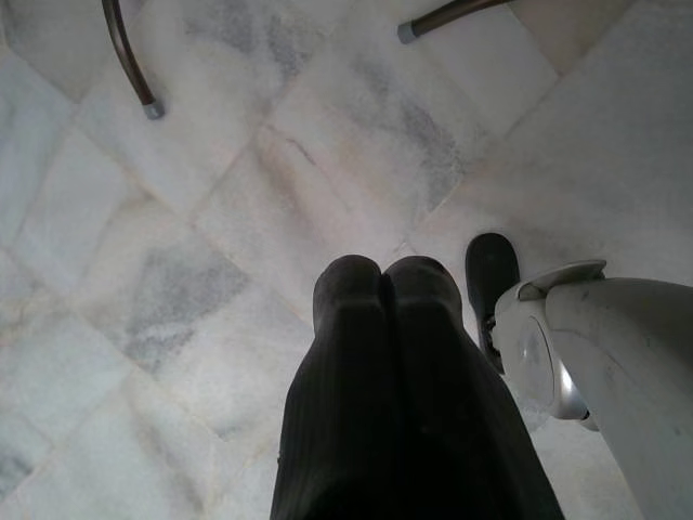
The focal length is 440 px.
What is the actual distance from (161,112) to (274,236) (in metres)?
0.26

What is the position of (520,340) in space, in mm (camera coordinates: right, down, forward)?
(116, 56, 304)

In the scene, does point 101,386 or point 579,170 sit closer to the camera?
point 579,170

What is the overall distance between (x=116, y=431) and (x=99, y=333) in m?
0.17

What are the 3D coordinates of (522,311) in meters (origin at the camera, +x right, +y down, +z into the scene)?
(0.116, 0.035, 0.300)

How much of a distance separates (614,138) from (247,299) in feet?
1.79

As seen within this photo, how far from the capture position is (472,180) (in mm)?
599

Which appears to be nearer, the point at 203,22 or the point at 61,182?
the point at 203,22

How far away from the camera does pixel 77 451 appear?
749 millimetres

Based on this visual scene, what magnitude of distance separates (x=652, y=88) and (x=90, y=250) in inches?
32.89

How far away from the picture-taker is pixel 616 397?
0.17 m

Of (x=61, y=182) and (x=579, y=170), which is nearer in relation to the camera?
(x=579, y=170)

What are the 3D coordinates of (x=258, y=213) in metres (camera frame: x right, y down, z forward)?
(-0.135, -0.066, 0.655)

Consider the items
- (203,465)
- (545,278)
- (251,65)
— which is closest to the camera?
(545,278)

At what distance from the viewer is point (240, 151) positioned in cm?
65.1

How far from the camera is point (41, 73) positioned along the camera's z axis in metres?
0.70

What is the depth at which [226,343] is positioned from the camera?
0.68 metres

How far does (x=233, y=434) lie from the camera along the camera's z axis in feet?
2.27

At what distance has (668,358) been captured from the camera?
14.4 cm

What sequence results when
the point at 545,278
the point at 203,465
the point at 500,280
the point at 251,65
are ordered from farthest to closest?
the point at 203,465
the point at 251,65
the point at 500,280
the point at 545,278

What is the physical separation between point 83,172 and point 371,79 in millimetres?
473

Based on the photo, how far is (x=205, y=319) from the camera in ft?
2.24

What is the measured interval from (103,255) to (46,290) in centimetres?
12.9
